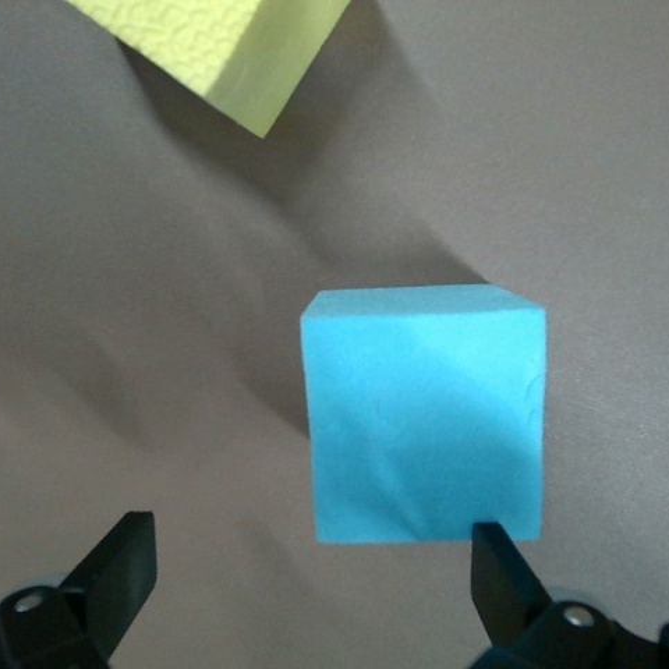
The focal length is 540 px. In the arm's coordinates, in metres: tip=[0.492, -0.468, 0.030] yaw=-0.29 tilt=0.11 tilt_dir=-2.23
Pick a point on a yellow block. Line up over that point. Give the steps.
Yellow block: pixel (243, 52)
Going straight down, the gripper lands at: (324, 489)
Error right in the image ≈ -0.009 m
Error up in the image ≈ 0.133 m
Image right, in the arm's axes = (cos(yaw), sin(yaw)) = (cos(-0.29), sin(-0.29)) = (0.958, -0.286)
Image up, in the arm's axes = (-sin(yaw), cos(yaw)) = (0.286, 0.958)
Move = error right × image right + error up × image up = -0.009 × (0.958, -0.286) + 0.133 × (0.286, 0.958) = (0.029, 0.130) m
Target = tip + move = (0.492, -0.468) + (0.029, 0.130) = (0.521, -0.338) m
Length of the move = √(0.029² + 0.130²) = 0.133 m
Lined up to begin with (within 0.02 m)? 0.133 ≥ 0.02, so no
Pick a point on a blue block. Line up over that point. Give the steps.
Blue block: pixel (425, 377)
Going straight down, the gripper lands at: (324, 489)
Error right in the image ≈ 0.030 m
Error up in the image ≈ 0.060 m
Image right, in the arm's axes = (cos(yaw), sin(yaw)) = (cos(-0.29), sin(-0.29)) = (0.958, -0.286)
Image up, in the arm's axes = (-sin(yaw), cos(yaw)) = (0.286, 0.958)
Move = error right × image right + error up × image up = 0.030 × (0.958, -0.286) + 0.060 × (0.286, 0.958) = (0.046, 0.049) m
Target = tip + move = (0.492, -0.468) + (0.046, 0.049) = (0.538, -0.419) m
Length of the move = √(0.046² + 0.049²) = 0.067 m
Lined up to begin with (within 0.02 m)? 0.067 ≥ 0.02, so no
